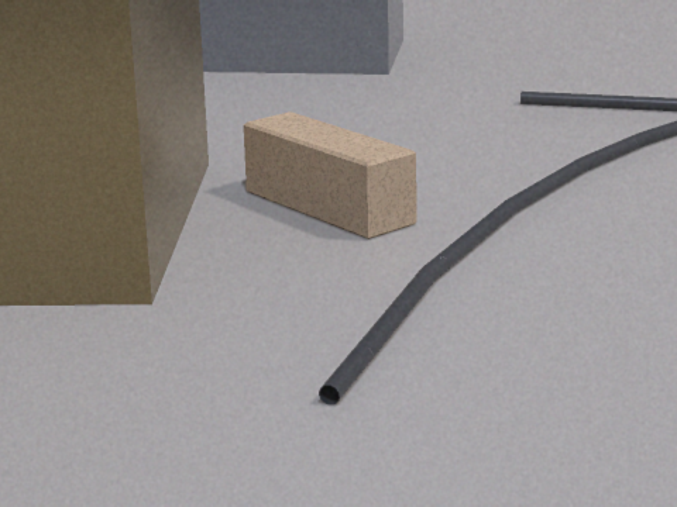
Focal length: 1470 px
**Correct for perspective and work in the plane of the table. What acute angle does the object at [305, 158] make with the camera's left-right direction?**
50 degrees

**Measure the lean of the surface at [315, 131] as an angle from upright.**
90 degrees

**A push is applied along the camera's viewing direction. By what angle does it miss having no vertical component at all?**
21 degrees

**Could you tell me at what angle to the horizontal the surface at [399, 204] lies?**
90 degrees

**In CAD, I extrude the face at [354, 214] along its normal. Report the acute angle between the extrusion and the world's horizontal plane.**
0 degrees

